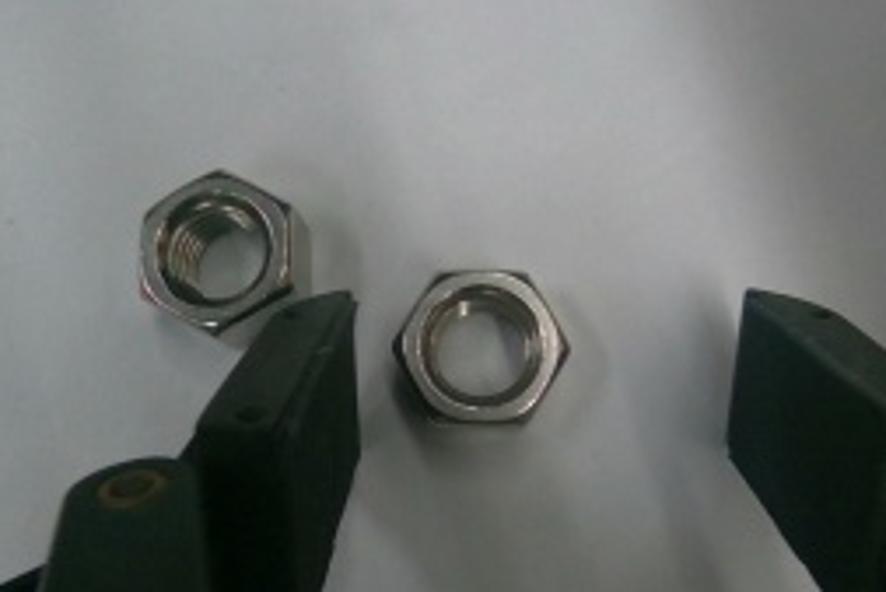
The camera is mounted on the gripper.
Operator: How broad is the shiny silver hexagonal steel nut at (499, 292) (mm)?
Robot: 23
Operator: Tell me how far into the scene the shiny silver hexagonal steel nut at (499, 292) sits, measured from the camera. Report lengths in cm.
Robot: 10.0
